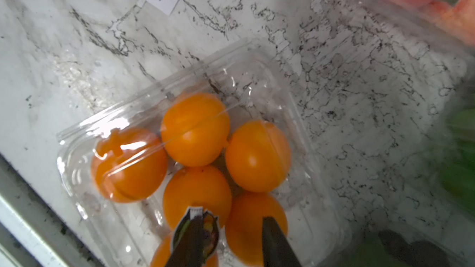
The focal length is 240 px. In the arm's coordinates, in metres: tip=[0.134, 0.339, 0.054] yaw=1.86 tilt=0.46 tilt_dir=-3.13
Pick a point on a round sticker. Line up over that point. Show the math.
Round sticker: at (212, 234)
Spot straight below the gripper: (230, 216)
Gap right in the picture ≈ -0.009 m
Gap up in the picture ≈ -0.002 m
Picture right, in the arm's axes = (cos(yaw), sin(yaw)) = (cos(1.86), sin(1.86)) = (-0.285, 0.958)
Picture up, in the arm's axes = (-sin(yaw), cos(yaw)) = (-0.958, -0.285)
Move = gap right × picture right + gap up × picture up = -0.009 × (-0.285, 0.958) + (-0.002) × (-0.958, -0.285) = (0.004, -0.008) m
New position = tip + move = (0.134, 0.339) + (0.004, -0.008) = (0.138, 0.331) m
Length of the move = √(0.004² + (-0.008)²) = 0.009 m
Lined up to begin with (within 0.02 m)? 0.009 < 0.02, so yes
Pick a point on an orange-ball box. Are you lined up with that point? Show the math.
Orange-ball box: at (270, 91)
Spot straight below the gripper: (230, 216)
Gap right in the picture ≈ 0.026 m
Gap up in the picture ≈ 0.055 m
Picture right, in the arm's axes = (cos(yaw), sin(yaw)) = (cos(1.86), sin(1.86)) = (-0.285, 0.958)
Picture up, in the arm's axes = (-sin(yaw), cos(yaw)) = (-0.958, -0.285)
Move = gap right × picture right + gap up × picture up = 0.026 × (-0.285, 0.958) + 0.055 × (-0.958, -0.285) = (-0.060, 0.009) m
New position = tip + move = (0.134, 0.339) + (-0.060, 0.009) = (0.074, 0.348) m
Length of the move = √((-0.060)² + 0.009²) = 0.061 m
Lined up (within 0.02 m)? 0.061 ≥ 0.02, so no
